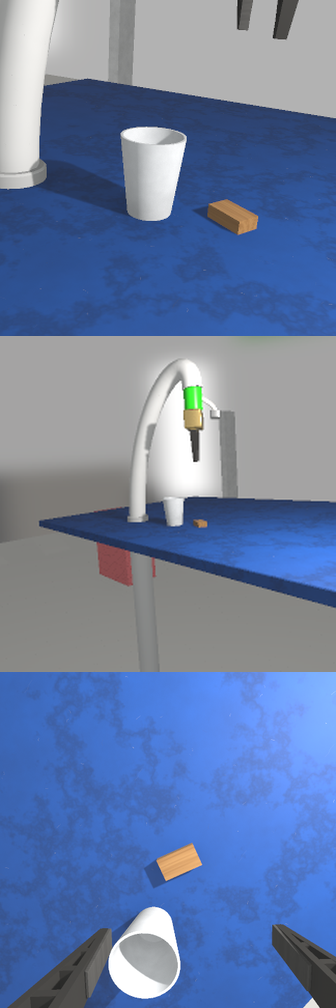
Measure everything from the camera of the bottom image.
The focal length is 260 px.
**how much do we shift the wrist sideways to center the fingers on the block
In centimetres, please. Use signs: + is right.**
-0.3

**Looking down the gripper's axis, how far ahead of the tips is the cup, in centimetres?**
19.6

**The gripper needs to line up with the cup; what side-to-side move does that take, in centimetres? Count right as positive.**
-4.8

